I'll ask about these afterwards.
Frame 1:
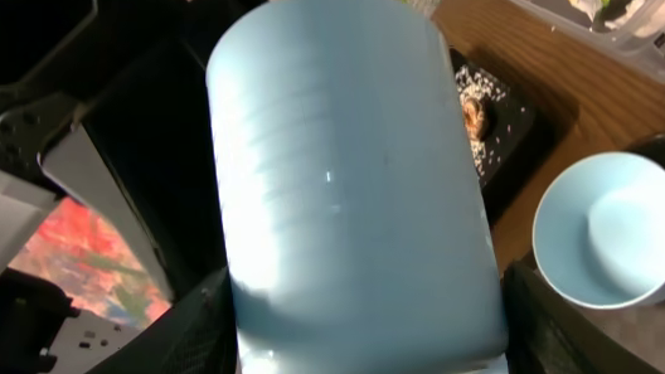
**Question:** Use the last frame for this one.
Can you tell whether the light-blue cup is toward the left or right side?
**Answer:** right

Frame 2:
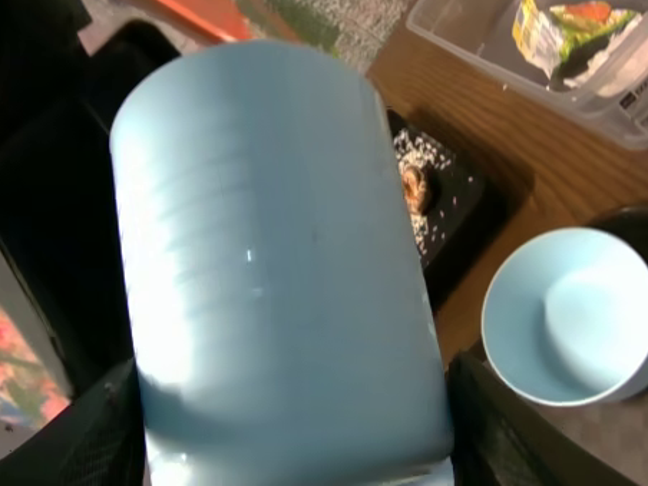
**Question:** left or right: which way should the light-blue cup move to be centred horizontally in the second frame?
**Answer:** left

